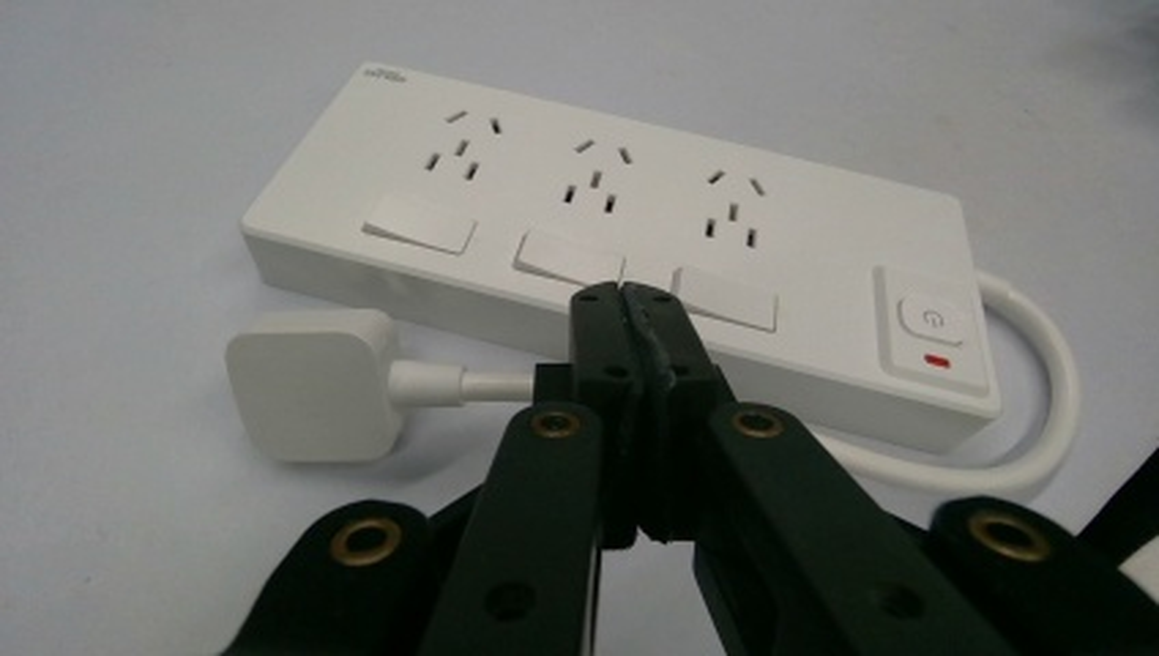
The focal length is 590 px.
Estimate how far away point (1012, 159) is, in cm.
24.9
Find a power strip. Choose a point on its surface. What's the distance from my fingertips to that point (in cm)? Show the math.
Where the fingertips would meet: at (633, 362), depth ≈ 11.2 cm
Power strip: at (466, 198), depth ≈ 17.5 cm
Forward = object depth - fingertip depth = 17.5 - 11.2 = 6.3 cm
Right of the fingertips ≈ -4.3 cm
Down from the fingertips ≈ -4.5 cm
Distance = √(forward² + right² + down²) = √(6.3² + (-4.3)² + (-4.5)²) = 8.9 cm
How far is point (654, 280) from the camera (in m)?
0.164
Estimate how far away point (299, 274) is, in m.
0.171
